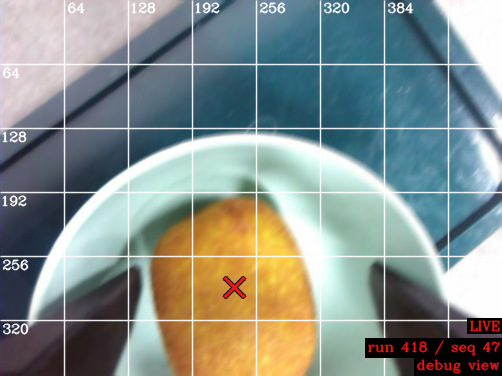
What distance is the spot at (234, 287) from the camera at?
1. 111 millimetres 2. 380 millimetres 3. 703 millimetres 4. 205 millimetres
1
